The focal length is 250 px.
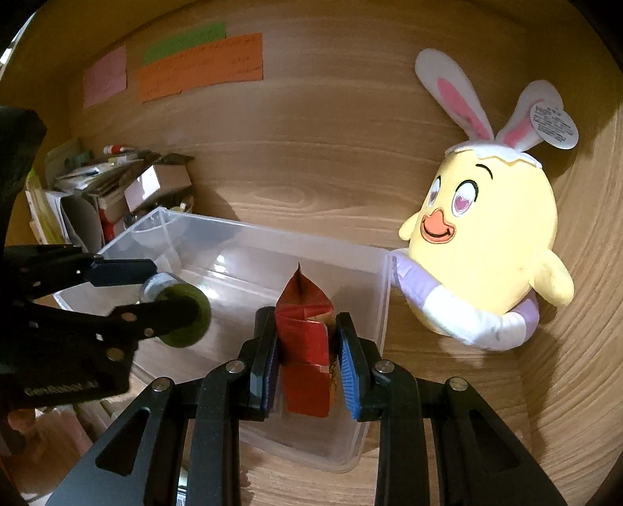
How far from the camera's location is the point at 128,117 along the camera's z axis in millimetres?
268

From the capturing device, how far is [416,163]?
253 mm

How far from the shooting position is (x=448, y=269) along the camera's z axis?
0.521 ft

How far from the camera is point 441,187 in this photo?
0.592 feet

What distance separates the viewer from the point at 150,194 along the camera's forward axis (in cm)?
25.6

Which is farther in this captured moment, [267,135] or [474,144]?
[267,135]

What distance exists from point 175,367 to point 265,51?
33.9 centimetres

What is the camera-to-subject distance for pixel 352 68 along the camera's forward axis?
0.206 m

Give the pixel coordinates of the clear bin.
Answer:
[385, 298]

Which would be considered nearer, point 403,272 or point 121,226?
point 403,272

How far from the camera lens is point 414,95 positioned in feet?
0.680

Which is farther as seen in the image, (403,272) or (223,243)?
(223,243)

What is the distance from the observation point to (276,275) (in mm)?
241

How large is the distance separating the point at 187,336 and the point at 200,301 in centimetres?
2.4

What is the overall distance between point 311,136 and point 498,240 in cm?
22.1

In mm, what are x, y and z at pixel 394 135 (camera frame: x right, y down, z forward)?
(93, -131, 241)

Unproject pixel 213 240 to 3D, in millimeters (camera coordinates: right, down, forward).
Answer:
(-101, -14, 241)

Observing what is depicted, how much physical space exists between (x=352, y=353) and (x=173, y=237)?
256mm
